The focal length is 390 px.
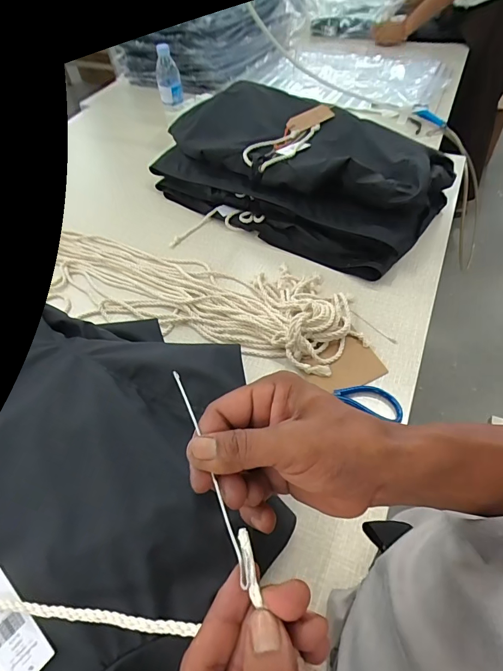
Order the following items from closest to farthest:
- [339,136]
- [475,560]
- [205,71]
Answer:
[475,560], [339,136], [205,71]

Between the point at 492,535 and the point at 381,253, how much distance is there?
22.33 inches

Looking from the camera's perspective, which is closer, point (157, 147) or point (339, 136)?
point (339, 136)

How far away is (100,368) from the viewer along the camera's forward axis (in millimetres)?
404

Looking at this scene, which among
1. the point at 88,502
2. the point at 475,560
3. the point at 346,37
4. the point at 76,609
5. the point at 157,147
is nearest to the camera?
the point at 475,560

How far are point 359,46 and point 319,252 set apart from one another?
1417 millimetres

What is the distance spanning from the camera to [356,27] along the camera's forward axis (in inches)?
63.50

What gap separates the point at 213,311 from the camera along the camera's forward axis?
2.282 feet

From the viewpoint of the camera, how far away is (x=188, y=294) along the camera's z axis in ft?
2.364

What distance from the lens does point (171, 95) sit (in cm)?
110.3

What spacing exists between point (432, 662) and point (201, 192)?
857 millimetres

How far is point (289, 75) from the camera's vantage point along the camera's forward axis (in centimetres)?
132.5

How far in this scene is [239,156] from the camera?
2.642ft

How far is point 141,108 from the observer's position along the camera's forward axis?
4.279ft

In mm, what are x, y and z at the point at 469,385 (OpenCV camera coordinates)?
(804, 185, 1417)

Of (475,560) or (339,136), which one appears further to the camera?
(339,136)

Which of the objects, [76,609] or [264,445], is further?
[76,609]

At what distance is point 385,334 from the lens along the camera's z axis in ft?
2.136

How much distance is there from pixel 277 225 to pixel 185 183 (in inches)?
10.07

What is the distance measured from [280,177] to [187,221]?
25.9cm

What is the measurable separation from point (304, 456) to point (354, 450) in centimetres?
2.7

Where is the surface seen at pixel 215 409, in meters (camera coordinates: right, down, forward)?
(-0.021, 0.044, 0.231)

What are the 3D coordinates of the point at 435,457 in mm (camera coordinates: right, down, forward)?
(103, 69, 215)
